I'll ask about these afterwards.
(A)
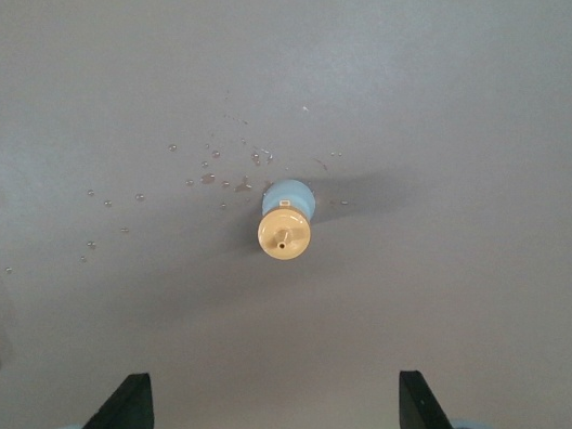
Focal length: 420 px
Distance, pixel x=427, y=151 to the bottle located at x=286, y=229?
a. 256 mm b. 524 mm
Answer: a
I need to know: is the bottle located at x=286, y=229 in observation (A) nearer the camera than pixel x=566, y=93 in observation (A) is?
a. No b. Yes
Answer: b
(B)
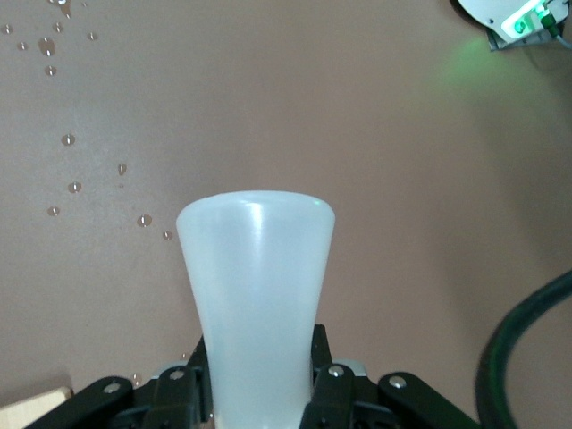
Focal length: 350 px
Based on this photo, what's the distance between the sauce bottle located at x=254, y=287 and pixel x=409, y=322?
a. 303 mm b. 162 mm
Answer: a
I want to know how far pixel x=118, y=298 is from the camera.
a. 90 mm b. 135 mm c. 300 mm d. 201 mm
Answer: c
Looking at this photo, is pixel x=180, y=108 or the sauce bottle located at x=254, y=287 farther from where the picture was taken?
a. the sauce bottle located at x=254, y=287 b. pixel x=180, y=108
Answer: b
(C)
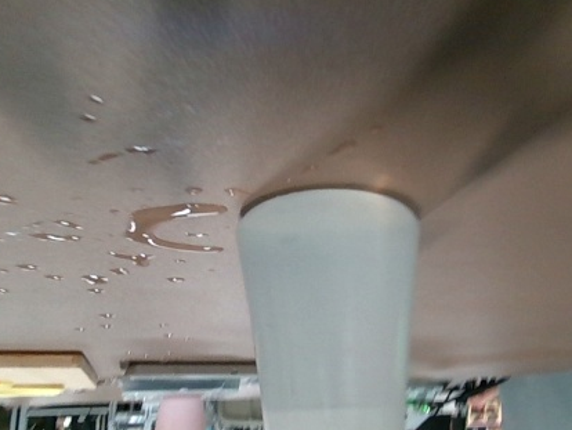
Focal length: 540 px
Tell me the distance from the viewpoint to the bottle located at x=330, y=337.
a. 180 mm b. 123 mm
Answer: a
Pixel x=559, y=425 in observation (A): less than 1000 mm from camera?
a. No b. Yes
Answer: b
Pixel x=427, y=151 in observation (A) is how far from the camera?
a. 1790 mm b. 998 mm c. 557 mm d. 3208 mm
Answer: c
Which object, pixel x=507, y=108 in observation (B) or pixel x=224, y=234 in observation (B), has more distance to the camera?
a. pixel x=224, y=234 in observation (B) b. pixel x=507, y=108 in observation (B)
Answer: b
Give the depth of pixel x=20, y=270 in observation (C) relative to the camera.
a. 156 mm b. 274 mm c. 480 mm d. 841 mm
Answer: b
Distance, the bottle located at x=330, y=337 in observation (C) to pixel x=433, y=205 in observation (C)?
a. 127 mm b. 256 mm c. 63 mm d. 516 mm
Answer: c
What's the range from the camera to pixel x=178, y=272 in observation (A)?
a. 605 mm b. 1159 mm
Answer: a
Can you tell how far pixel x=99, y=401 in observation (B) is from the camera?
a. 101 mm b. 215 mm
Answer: a
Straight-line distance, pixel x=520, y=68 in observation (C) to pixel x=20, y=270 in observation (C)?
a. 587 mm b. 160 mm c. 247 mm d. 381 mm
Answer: c
